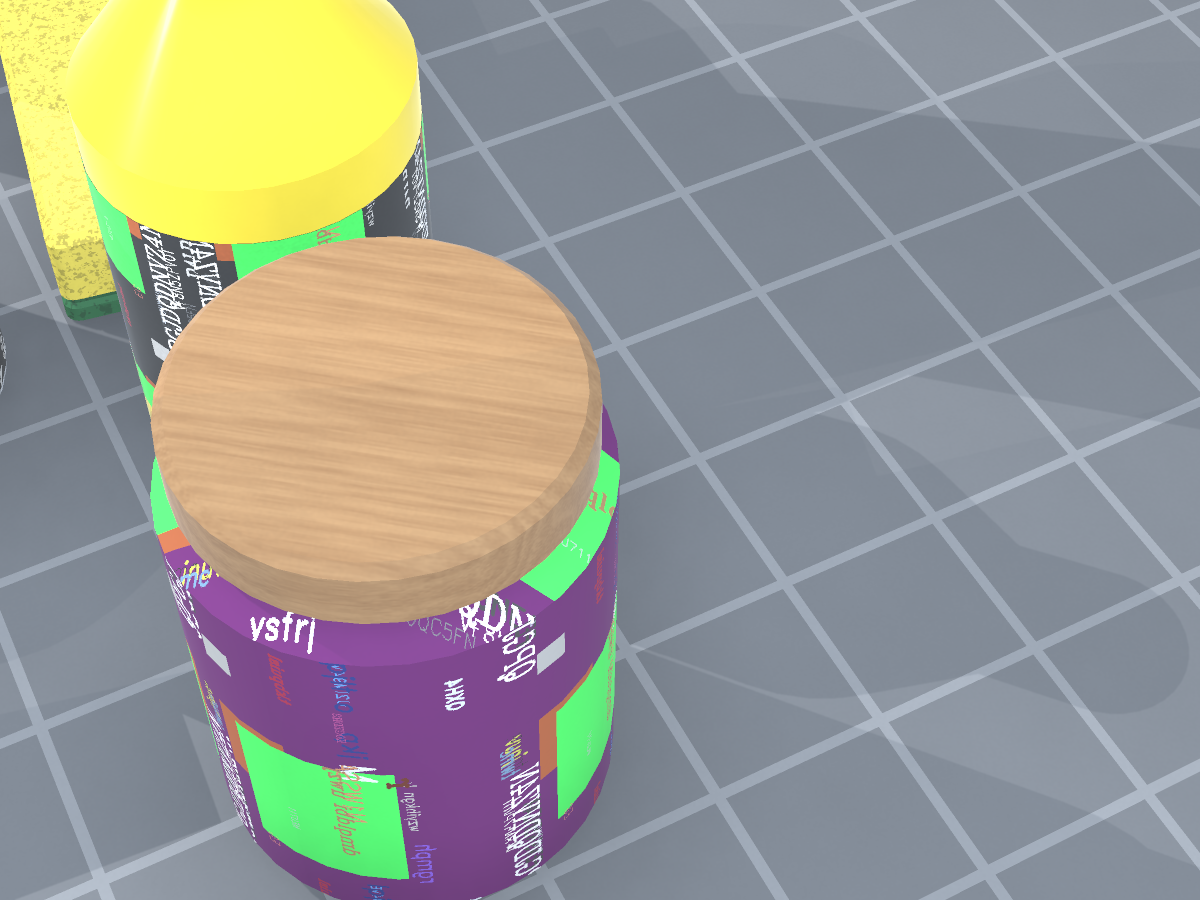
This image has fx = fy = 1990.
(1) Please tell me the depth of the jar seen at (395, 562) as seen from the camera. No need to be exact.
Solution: approx. 29 cm
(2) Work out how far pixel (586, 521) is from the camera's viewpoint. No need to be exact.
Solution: approx. 31 cm
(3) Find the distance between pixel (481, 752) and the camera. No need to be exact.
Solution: approx. 33 cm
